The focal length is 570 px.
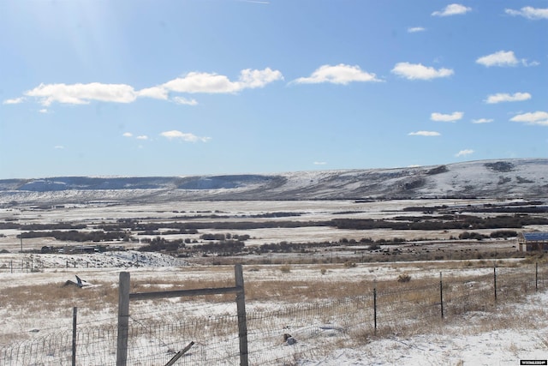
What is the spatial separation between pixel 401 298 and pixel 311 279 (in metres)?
9.03

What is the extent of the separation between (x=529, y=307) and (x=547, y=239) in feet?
95.3

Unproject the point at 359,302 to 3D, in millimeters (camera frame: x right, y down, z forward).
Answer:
(2444, 3414, 16422)

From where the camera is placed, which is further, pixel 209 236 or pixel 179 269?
pixel 209 236

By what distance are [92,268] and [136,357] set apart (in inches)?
1099

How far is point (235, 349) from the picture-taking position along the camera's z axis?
36.4 ft

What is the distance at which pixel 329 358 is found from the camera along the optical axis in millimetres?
9992

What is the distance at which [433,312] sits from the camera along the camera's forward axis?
13.9 metres

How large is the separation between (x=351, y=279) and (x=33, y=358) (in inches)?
635

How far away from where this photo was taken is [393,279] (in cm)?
2406

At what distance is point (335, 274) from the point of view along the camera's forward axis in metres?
27.8

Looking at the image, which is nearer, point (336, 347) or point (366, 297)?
point (336, 347)

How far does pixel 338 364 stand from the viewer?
9.60m

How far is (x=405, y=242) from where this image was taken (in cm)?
5559

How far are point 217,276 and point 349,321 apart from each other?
49.7 feet

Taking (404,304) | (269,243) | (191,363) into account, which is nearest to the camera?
(191,363)

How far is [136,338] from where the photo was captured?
12.4 m

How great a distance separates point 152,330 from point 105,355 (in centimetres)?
246

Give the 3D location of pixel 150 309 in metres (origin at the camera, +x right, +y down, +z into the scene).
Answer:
(-3.64, 3.71, 16.86)

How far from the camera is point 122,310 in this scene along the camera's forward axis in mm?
7734

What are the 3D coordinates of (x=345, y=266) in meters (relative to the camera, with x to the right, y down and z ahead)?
(4.07, 4.73, 32.62)

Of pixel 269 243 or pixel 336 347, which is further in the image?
pixel 269 243

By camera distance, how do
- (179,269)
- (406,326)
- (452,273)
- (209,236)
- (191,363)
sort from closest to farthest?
(191,363)
(406,326)
(452,273)
(179,269)
(209,236)
